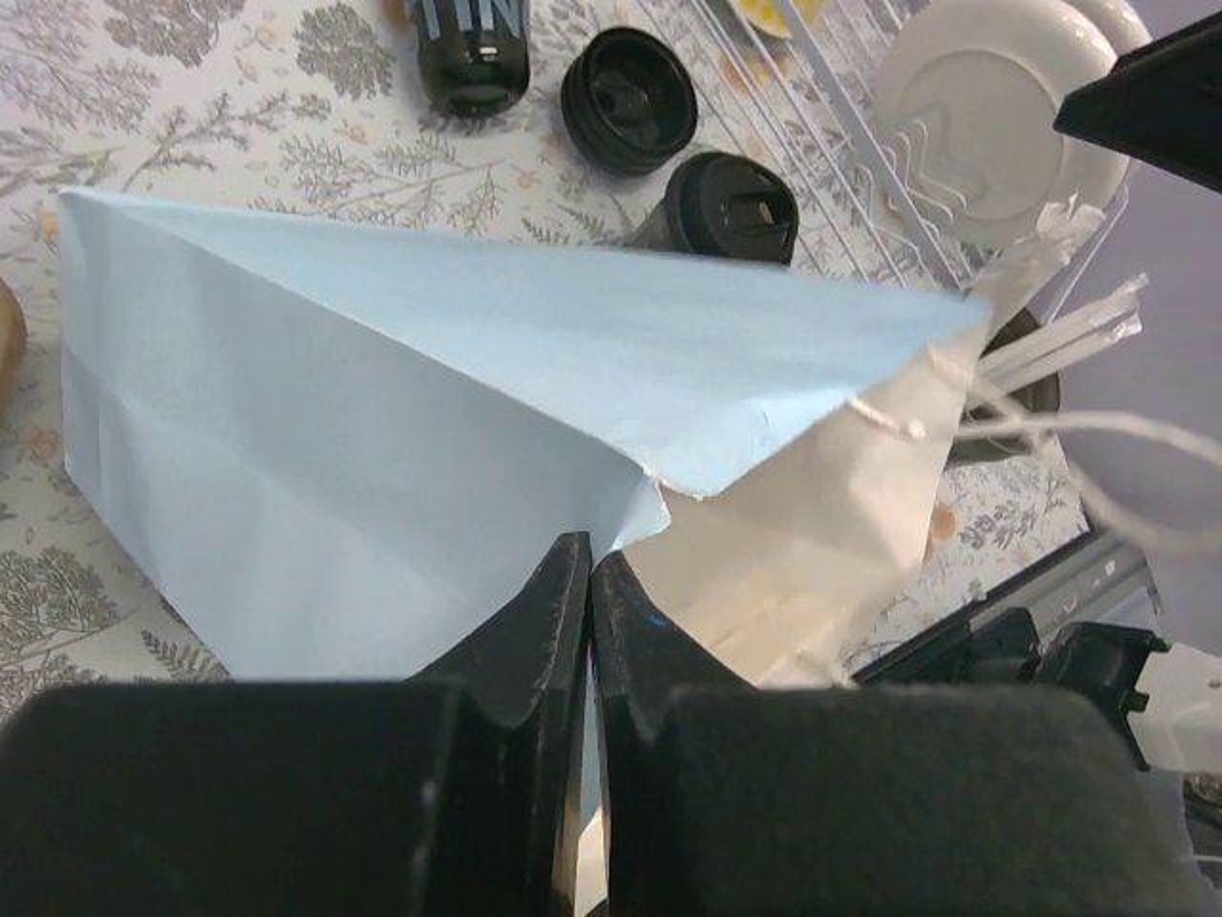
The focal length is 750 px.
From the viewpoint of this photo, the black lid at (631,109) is 0.501m away.
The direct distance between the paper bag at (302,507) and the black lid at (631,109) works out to 0.395m.
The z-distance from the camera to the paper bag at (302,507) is 0.216m.
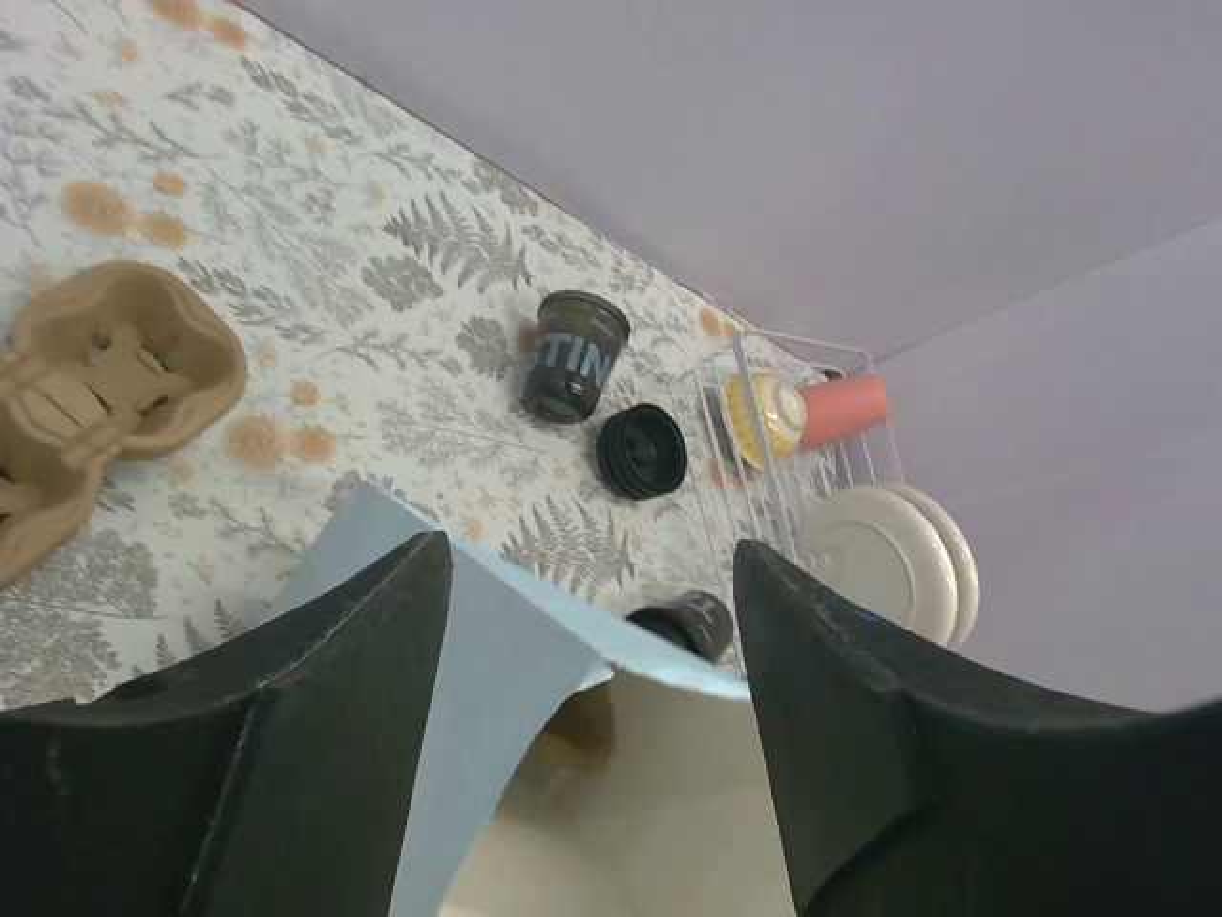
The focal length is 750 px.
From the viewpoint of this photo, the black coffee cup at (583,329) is 0.655m away.
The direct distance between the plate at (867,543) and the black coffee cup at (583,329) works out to 0.368m.
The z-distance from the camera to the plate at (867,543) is 0.765m.
